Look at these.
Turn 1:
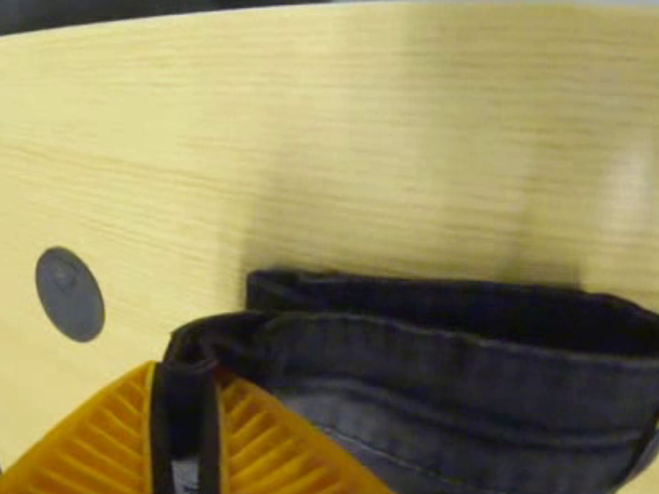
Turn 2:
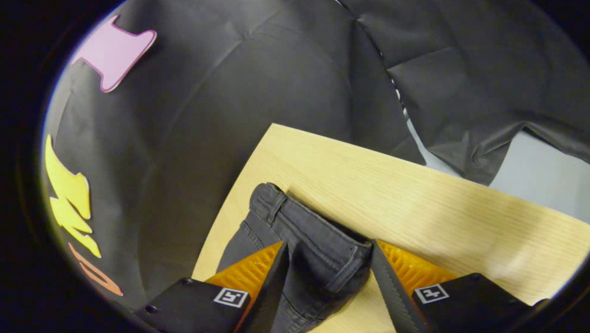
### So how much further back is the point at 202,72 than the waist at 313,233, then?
around 16.0 centimeters

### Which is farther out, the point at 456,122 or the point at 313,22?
the point at 456,122

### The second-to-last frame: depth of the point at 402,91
around 15.5 centimeters

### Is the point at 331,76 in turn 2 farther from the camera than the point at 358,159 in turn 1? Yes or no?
yes

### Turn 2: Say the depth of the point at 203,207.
around 39.4 centimeters

